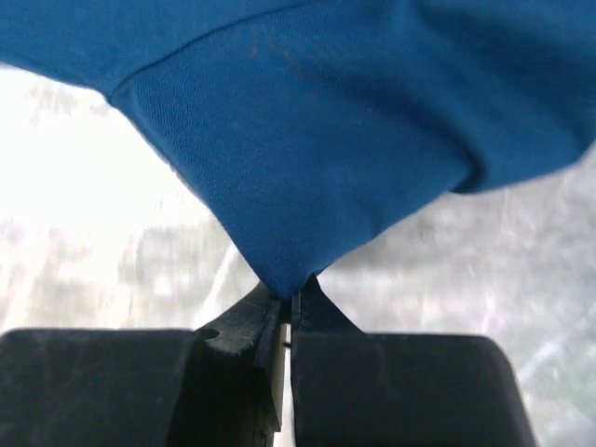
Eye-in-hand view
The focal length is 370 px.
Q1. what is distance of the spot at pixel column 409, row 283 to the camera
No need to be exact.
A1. 20 centimetres

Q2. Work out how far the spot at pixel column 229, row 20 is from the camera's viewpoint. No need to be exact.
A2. 13 centimetres

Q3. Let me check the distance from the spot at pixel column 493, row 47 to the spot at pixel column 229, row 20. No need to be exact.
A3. 11 centimetres

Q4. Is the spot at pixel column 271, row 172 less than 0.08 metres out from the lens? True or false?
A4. False

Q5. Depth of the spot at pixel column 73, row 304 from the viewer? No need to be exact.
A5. 17 centimetres

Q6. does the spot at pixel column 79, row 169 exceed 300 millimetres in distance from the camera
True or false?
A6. False

